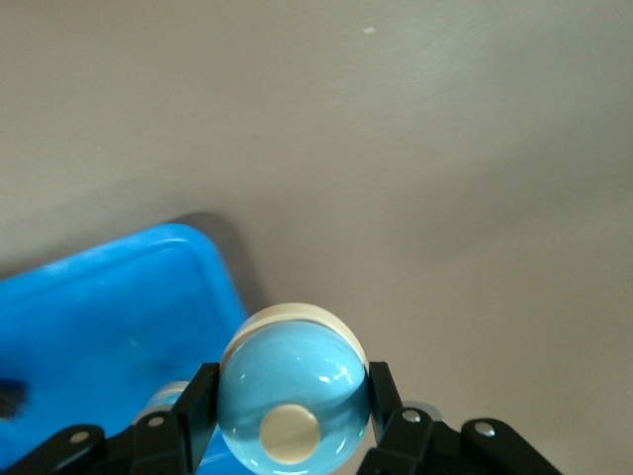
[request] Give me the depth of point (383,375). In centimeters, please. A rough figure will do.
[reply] That's 14 cm.
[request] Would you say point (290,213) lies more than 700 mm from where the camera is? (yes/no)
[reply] No.
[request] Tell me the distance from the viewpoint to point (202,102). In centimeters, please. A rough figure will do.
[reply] It's about 31 cm away.
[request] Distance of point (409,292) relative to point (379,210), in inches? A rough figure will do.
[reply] Roughly 3 in.
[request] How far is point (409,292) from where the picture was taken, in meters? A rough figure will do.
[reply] It's roughly 0.35 m from the lens.
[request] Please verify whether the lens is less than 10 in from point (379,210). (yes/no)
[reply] No.
